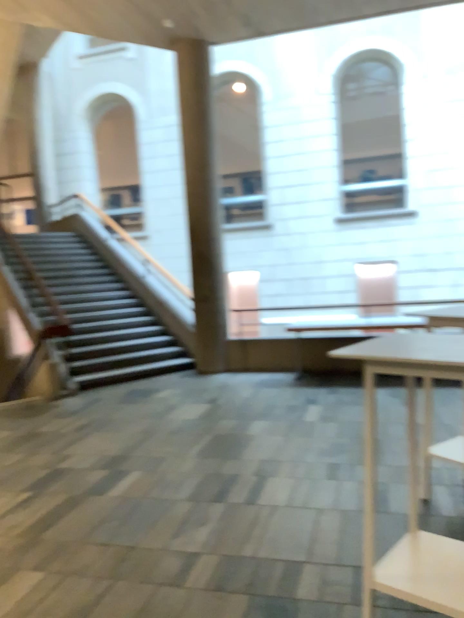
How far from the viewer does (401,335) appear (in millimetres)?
2027

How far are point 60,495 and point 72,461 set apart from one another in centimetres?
66

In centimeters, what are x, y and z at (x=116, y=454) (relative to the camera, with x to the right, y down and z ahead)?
(-99, 124, 440)

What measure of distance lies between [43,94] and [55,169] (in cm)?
58

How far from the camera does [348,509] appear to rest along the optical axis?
10.4 feet

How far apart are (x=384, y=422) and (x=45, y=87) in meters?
3.73

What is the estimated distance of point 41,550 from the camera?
293cm

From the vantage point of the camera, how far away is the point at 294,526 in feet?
9.85

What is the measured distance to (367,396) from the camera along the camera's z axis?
1980 millimetres

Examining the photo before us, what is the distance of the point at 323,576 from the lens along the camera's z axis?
8.23ft

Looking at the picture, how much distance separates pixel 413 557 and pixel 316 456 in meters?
1.94

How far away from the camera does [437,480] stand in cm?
325

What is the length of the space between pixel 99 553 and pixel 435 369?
2108 millimetres

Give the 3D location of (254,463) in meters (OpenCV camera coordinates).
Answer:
(0.16, 1.20, 3.99)

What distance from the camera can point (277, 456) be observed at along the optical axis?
13.5 ft

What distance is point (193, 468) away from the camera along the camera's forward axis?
397 centimetres

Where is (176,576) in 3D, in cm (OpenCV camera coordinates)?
(-28, 134, 259)
